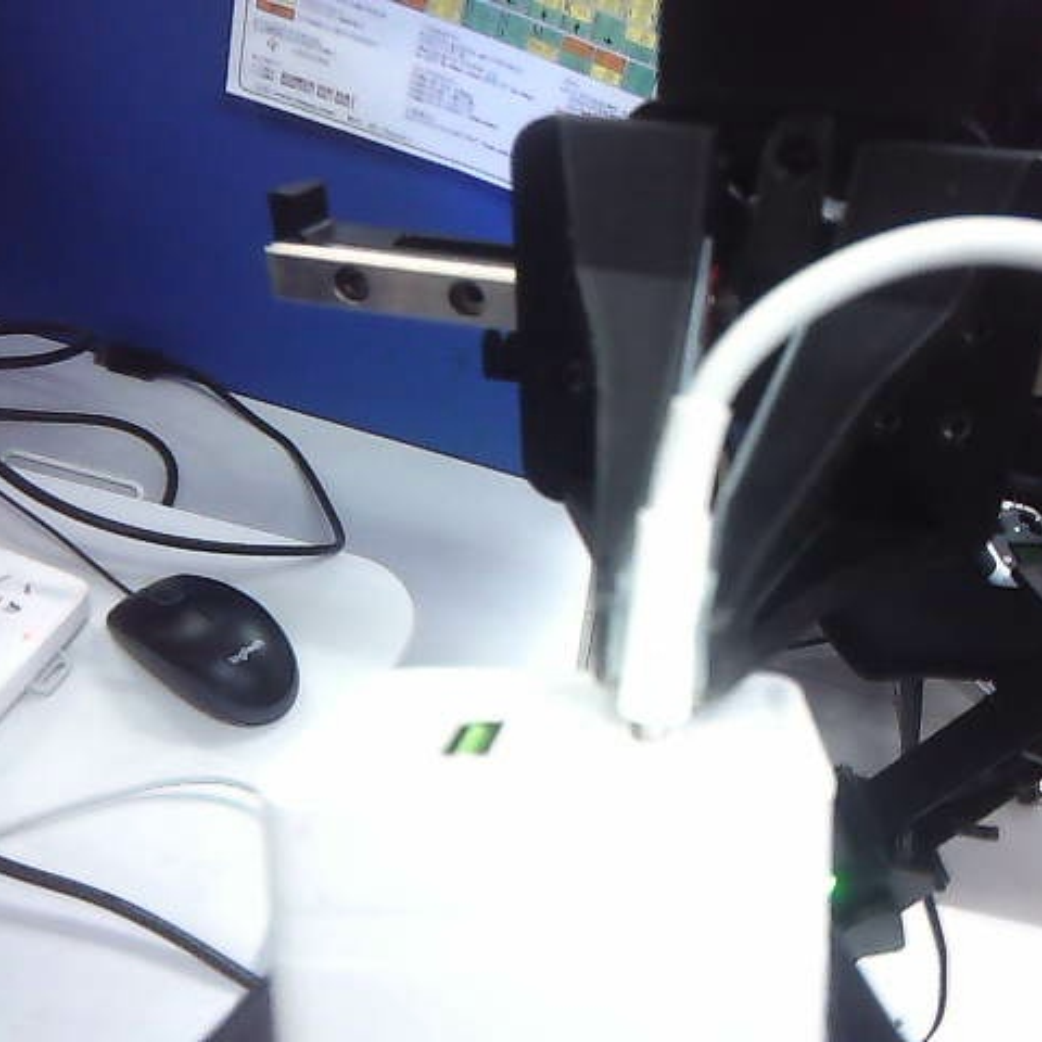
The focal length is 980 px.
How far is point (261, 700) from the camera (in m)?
0.521
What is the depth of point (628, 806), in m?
0.074
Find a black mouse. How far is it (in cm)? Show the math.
Pixel: (202, 645)
Opposite edges: (145, 587), (287, 709)
Size in pixels = sqrt((287 - 145)^2 + (709 - 587)^2) = 187 px
Real size: about 10.3 cm
Distance = focal length * real size / size in pixels = 980 * 10.3 / 187 = 54.0 cm
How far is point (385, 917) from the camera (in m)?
0.073
